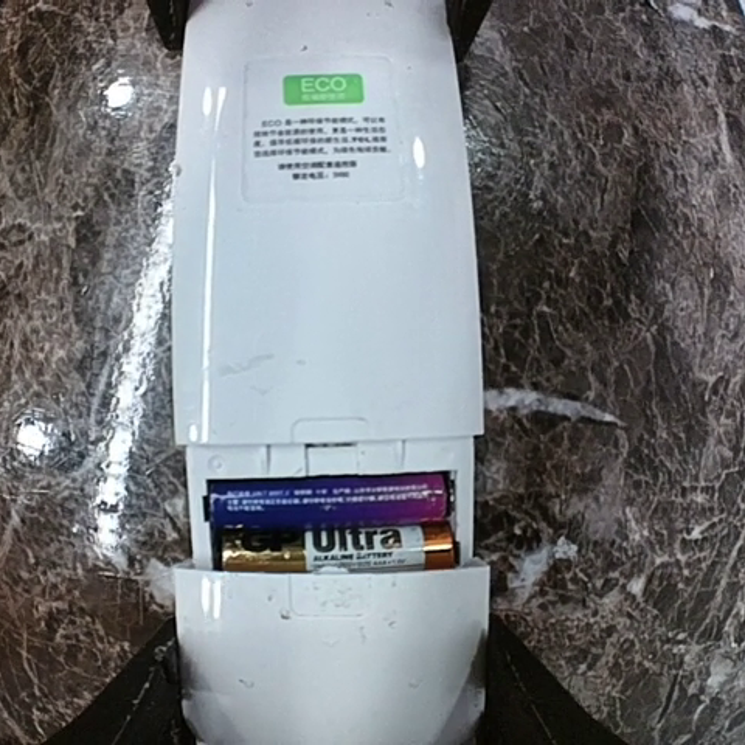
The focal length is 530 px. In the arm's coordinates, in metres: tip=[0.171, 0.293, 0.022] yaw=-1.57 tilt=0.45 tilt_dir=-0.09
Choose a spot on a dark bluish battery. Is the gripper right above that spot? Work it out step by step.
Dark bluish battery: at (391, 497)
Going straight down, the gripper lands at: (332, 643)
Offset right in the image ≈ 0.011 m
Offset up in the image ≈ 0.030 m
Image right, in the arm's axes = (cos(yaw), sin(yaw)) = (cos(-1.57), sin(-1.57)) = (0.001, -1.000)
Image up, in the arm's axes = (-sin(yaw), cos(yaw)) = (1.000, 0.001)
Move = offset right × image right + offset up × image up = 0.011 × (0.001, -1.000) + 0.030 × (1.000, 0.001) = (0.030, -0.011) m
Target = tip + move = (0.171, 0.293) + (0.030, -0.011) = (0.201, 0.282) m
Length of the move = √(0.030² + (-0.011)²) = 0.032 m
Lined up (within 0.02 m)? 0.032 ≥ 0.02, so no
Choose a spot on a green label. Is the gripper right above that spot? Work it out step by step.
Green label: at (301, 89)
Going straight down, the gripper lands at: (332, 643)
Offset right in the image ≈ -0.004 m
Offset up in the image ≈ 0.104 m
Image right, in the arm's axes = (cos(yaw), sin(yaw)) = (cos(-1.57), sin(-1.57)) = (0.001, -1.000)
Image up, in the arm's axes = (-sin(yaw), cos(yaw)) = (1.000, 0.001)
Move = offset right × image right + offset up × image up = -0.004 × (0.001, -1.000) + 0.104 × (1.000, 0.001) = (0.104, 0.004) m
Target = tip + move = (0.171, 0.293) + (0.104, 0.004) = (0.275, 0.297) m
Length of the move = √(0.104² + 0.004²) = 0.104 m
Lined up (within 0.02 m)? 0.104 ≥ 0.02, so no
